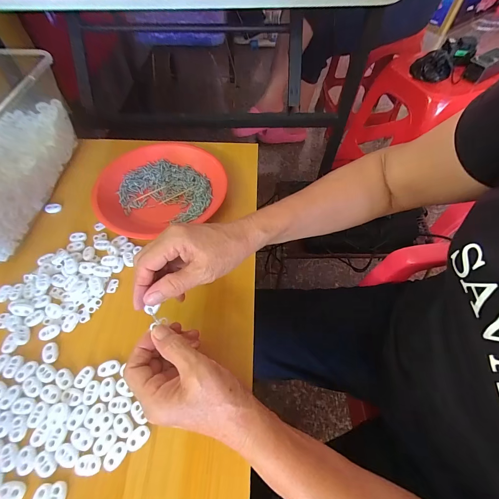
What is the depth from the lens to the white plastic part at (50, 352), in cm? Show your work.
Opposite edges: (50, 342), (50, 364)
True size parallel to the image plane ≈ 2.4 cm
Apparent size = 364 - 342 = 22 px
Focal length ≈ 270 px
Distance = focal length * true size / apparent size = 270 * 2.4 / 22 = 29.5 cm
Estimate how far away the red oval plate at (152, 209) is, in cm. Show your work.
Opposite edges: (93, 211), (223, 167)
True size parallel to the image plane ≈ 21.7 cm
Apparent size = sqrt((223 - 93)^2 + (211 - 167)^2) = 137 px
Distance = focal length * true size / apparent size = 270 * 21.7 / 137 = 42.8 cm
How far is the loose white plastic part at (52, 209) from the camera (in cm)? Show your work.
Opposite edges: (43, 209), (62, 208)
True size parallel to the image plane ≈ 2.8 cm
Apparent size = sqrt((62 - 43)^2 + (209 - 208)^2) = 19 px
Distance = focal length * true size / apparent size = 270 * 2.8 / 19 = 39.8 cm
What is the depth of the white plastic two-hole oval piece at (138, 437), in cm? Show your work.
Opposite edges: (148, 427), (127, 450)
True size parallel to the image plane ≈ 3.0 cm
Apparent size = sqrt((148 - 127)^2 + (450 - 427)^2) = 31 px
Distance = focal length * true size / apparent size = 270 * 3.0 / 31 = 26.1 cm
